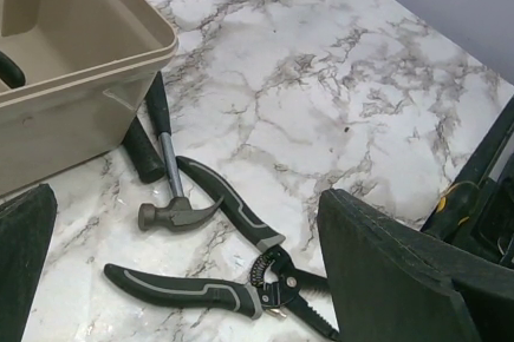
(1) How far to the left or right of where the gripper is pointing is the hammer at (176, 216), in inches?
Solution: 0.6 in left
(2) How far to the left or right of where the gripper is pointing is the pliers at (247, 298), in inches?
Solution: 1.3 in right
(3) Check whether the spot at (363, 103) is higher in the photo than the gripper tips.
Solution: yes
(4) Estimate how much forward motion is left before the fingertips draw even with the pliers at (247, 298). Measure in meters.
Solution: 0.034 m
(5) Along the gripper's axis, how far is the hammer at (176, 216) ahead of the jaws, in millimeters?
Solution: 86 mm
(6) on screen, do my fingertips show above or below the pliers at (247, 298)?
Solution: above
